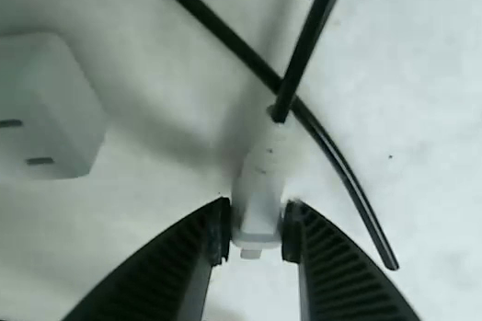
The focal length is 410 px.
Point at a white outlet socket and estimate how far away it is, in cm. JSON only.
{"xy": [21, 107], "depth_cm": 8.1}
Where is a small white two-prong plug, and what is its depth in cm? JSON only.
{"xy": [258, 191], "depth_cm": 11.5}
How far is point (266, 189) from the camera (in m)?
0.115
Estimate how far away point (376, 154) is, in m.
0.115
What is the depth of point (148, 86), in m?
0.101
